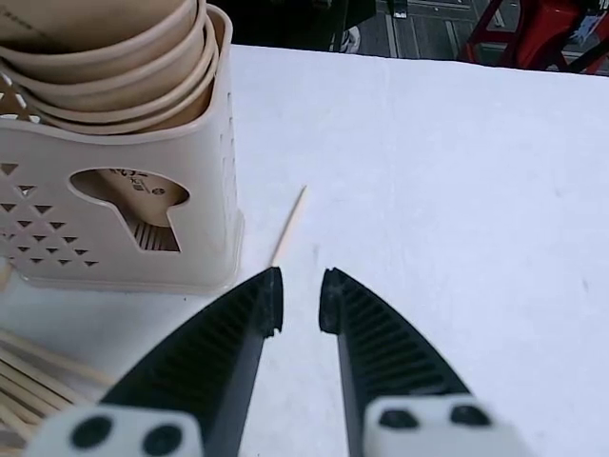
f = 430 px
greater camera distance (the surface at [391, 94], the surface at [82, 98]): The surface at [391, 94].
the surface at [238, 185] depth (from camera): 334 mm.
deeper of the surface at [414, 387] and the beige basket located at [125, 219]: The beige basket located at [125, 219].
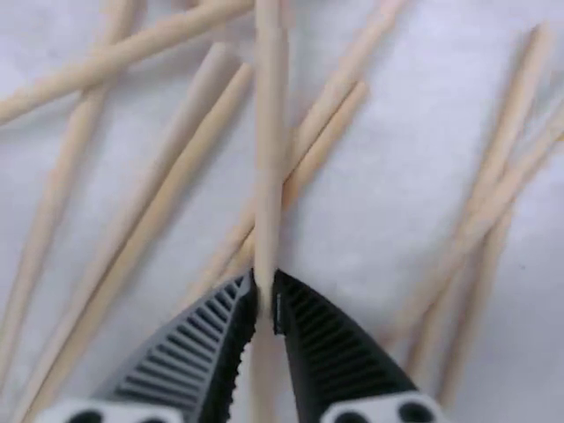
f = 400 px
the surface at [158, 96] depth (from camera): 111 mm.
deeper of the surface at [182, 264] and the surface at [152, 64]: The surface at [182, 264].
